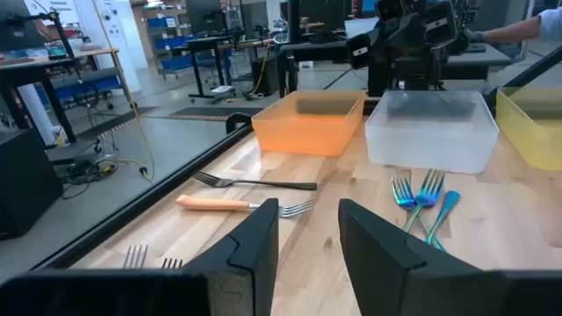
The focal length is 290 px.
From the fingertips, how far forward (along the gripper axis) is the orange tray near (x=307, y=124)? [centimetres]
40.4
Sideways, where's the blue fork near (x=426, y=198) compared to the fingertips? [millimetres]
right: 174
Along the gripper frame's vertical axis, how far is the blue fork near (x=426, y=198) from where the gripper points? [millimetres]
down: 116
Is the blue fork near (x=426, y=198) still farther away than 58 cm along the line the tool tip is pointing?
No.
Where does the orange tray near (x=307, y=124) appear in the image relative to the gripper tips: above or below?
Above.
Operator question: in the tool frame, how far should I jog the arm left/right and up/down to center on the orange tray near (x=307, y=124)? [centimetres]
right: 3.2; down: 5.7
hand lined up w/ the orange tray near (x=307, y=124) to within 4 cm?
No.
